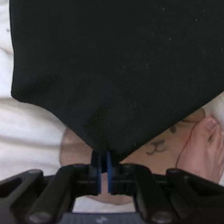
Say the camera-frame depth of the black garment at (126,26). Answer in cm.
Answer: 20.6cm
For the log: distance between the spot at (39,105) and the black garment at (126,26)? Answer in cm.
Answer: 12.1cm
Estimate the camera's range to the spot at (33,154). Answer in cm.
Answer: 19.8cm
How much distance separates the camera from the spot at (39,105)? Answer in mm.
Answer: 187mm
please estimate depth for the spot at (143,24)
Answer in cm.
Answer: 20.9cm
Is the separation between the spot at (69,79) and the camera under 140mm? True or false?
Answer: false
